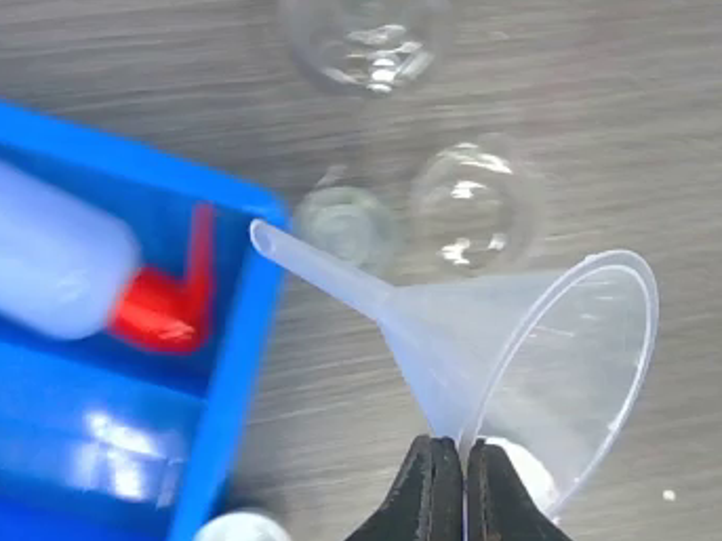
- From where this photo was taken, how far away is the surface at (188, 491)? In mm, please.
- That's 334 mm.
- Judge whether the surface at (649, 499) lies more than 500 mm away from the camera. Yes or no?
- No.
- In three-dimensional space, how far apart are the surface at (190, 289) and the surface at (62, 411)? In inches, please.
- Roughly 4.0 in.
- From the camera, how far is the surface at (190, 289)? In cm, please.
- Roughly 37.3 cm from the viewpoint.
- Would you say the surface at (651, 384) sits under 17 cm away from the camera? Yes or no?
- No.
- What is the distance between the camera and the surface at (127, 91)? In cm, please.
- Somewhere near 42.4 cm.
